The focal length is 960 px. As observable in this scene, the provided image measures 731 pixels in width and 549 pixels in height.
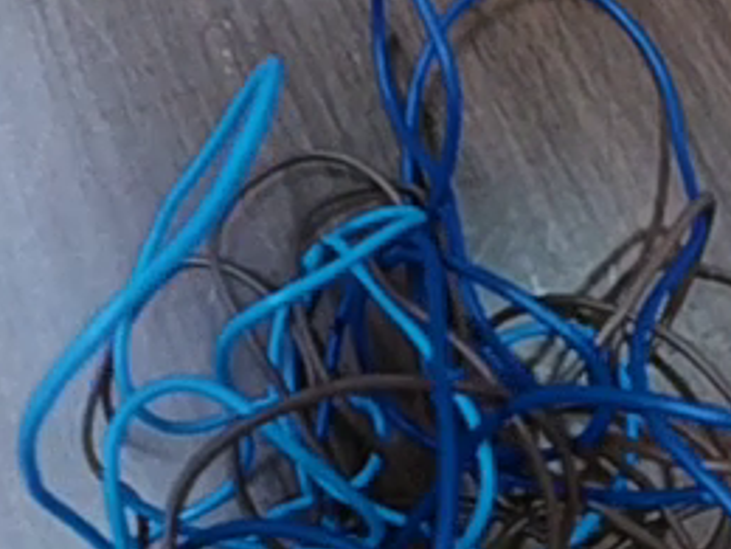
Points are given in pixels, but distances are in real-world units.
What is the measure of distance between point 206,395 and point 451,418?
0.043 meters

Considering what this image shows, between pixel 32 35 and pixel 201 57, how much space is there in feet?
0.114

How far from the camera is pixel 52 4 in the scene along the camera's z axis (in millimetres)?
170

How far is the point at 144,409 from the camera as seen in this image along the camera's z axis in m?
0.159

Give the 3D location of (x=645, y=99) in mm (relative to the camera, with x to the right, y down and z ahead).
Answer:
(47, -30, 157)

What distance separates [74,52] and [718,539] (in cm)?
14.3

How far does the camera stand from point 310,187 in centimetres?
16.1

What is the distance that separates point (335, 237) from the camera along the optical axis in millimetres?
157

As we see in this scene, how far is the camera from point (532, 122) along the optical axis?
0.519ft

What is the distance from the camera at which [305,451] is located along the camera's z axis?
14.6 cm

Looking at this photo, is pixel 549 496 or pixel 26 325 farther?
pixel 26 325

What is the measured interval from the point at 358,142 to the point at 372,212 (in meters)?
0.013

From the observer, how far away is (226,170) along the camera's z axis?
163 millimetres

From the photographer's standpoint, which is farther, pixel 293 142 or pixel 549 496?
pixel 293 142

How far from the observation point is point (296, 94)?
163 mm

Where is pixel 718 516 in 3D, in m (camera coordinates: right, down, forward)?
(0.058, 0.040, 0.147)

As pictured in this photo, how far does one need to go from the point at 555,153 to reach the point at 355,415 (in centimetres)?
5.4

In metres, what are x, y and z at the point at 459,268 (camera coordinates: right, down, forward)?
(0.015, -0.001, 0.155)

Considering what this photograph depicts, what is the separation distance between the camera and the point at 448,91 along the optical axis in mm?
160

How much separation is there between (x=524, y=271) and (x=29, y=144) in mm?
92
